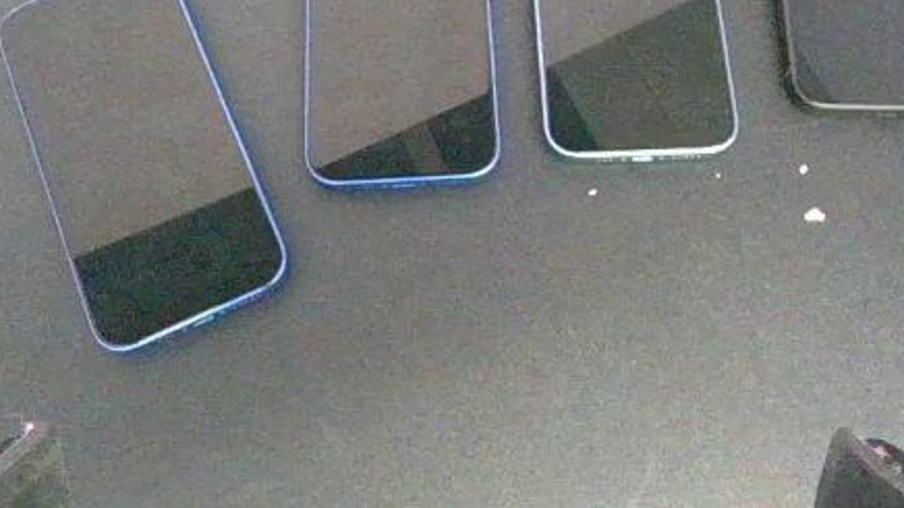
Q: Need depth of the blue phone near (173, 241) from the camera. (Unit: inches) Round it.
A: 11 inches
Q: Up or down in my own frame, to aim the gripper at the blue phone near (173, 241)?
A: down
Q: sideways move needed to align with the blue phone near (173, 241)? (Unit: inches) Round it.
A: left by 4 inches
